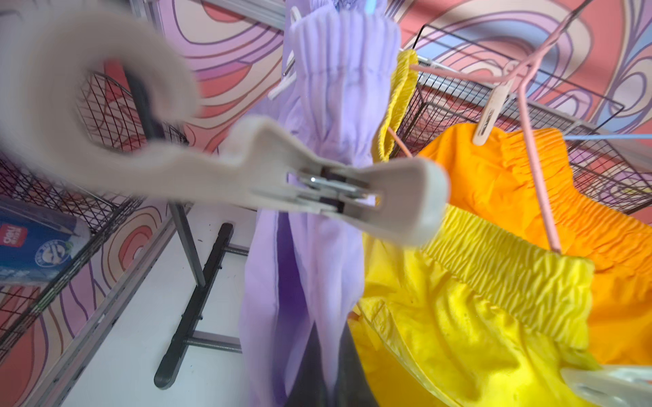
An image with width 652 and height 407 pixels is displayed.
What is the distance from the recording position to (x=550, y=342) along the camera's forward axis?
125mm

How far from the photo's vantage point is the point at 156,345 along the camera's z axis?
16.38 inches

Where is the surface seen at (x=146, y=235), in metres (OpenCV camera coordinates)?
(-0.442, 0.082, 0.556)

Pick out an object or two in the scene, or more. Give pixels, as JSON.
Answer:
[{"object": "lilac shorts", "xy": [328, 105]}, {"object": "beige plastic clothespin", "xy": [338, 190]}]

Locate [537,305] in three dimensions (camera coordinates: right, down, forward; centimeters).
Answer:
(11.3, 5.3, 12.3)

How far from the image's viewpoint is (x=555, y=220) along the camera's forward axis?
0.791 feet

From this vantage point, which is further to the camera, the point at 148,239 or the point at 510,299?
the point at 148,239

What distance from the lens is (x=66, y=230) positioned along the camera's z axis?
0.692 feet

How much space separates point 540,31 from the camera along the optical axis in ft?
1.190

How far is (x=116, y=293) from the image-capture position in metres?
0.472

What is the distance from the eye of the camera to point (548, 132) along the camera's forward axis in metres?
0.226

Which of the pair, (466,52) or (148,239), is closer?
(466,52)

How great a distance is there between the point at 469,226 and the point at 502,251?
0.083 feet

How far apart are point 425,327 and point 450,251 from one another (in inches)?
2.14

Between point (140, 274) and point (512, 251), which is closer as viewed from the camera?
point (512, 251)

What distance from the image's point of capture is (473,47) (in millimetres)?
385

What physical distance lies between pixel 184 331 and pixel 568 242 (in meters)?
0.583

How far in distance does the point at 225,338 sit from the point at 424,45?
0.626 metres
